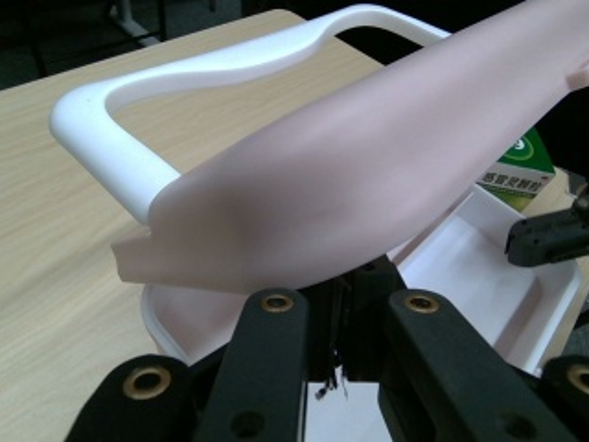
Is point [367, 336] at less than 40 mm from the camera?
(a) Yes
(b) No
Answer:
b
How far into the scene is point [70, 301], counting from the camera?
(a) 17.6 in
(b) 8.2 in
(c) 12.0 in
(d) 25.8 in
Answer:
c
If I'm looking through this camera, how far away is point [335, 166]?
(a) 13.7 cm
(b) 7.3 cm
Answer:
b
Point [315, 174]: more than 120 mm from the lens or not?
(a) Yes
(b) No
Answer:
b
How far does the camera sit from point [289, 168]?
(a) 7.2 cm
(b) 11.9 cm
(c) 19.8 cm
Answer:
a
